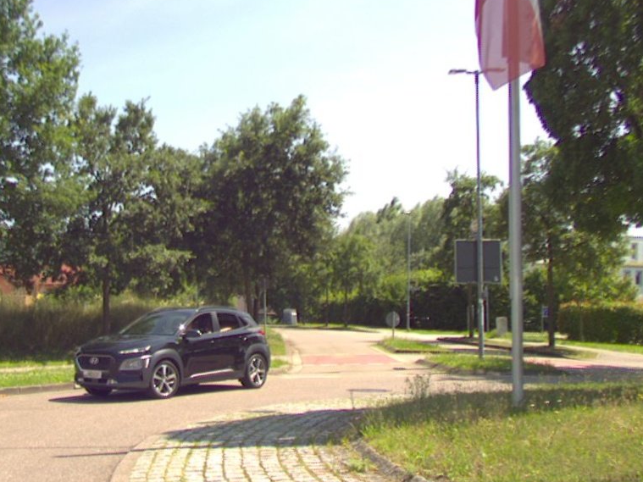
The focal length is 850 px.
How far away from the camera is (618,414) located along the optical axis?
8.57m

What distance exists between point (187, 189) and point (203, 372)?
715 inches

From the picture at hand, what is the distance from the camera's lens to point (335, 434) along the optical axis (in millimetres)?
9089

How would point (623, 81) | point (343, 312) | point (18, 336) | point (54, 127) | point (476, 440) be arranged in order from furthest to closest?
point (343, 312), point (18, 336), point (54, 127), point (623, 81), point (476, 440)

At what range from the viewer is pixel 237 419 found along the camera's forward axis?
10.5 meters

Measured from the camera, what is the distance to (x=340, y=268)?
65379 mm

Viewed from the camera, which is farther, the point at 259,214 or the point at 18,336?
the point at 259,214

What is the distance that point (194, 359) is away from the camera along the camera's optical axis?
14.5 m

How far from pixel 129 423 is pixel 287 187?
22.1 m

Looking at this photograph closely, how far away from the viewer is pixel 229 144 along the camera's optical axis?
33.1m

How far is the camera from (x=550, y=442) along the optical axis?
7.48 metres

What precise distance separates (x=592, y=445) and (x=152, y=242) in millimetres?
26904

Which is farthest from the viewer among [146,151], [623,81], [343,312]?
[343,312]

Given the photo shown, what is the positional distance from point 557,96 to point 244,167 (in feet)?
68.3

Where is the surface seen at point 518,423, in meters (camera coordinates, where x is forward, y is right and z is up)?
(8.28, 1.75, -1.64)

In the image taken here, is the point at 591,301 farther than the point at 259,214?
Yes

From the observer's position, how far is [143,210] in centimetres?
2790

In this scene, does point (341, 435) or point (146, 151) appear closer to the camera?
point (341, 435)

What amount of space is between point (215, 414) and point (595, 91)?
6.20 meters

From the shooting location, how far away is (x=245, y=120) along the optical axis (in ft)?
112

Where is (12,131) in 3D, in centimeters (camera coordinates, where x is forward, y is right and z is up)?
(2486, -941, 332)

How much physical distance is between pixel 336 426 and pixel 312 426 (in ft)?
1.14

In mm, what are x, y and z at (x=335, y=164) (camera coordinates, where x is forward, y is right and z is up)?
(33100, 435, 2801)
